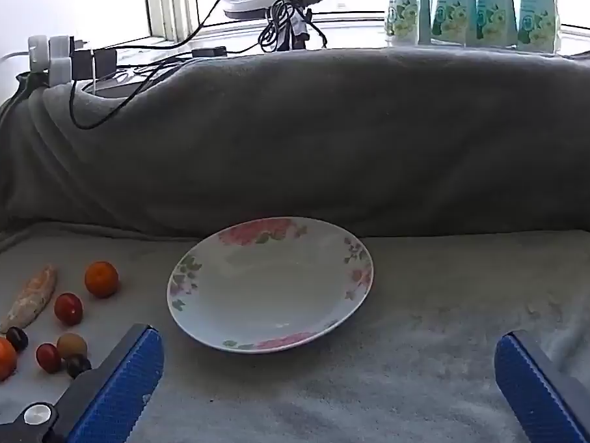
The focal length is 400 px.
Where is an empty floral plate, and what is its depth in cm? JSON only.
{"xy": [218, 325], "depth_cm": 30.6}
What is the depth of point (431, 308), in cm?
32.6
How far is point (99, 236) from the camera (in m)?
0.465
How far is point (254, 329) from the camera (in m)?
0.311
